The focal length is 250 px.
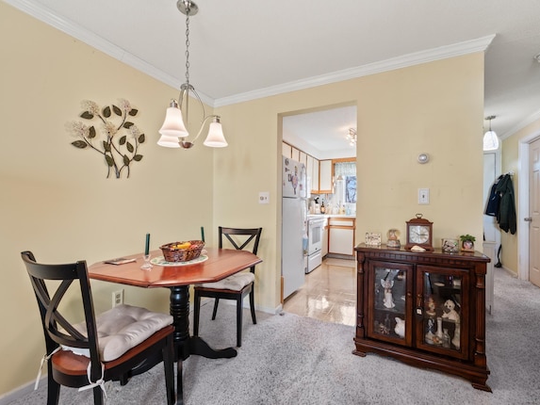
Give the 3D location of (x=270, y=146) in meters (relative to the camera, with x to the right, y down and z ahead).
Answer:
(0.00, -0.60, 2.72)

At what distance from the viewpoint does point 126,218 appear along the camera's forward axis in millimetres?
2079

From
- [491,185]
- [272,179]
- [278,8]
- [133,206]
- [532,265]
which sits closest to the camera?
[278,8]

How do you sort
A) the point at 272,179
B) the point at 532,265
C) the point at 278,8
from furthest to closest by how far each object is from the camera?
1. the point at 532,265
2. the point at 272,179
3. the point at 278,8

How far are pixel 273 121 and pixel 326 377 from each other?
7.53 feet

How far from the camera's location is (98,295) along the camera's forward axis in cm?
191

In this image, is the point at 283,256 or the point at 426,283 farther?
the point at 283,256

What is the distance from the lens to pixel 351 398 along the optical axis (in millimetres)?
1496

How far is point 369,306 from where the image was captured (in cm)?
192

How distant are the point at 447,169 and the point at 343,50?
1243mm

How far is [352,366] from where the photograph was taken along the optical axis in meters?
1.79

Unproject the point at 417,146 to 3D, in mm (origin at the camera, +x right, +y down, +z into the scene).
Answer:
(1210, -460, 2081)

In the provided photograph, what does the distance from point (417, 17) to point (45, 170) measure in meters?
2.60

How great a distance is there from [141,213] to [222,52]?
4.99 ft

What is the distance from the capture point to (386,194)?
7.15ft

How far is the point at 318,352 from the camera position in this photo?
1.96 metres

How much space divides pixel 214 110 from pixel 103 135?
139cm

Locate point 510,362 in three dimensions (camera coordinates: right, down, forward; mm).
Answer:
(1726, 1148, 1834)

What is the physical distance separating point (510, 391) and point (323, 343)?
1.15 m

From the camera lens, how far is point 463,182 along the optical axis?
76.4 inches

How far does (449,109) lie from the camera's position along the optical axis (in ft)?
6.52

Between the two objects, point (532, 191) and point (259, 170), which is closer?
point (259, 170)

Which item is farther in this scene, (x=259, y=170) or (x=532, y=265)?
(x=532, y=265)
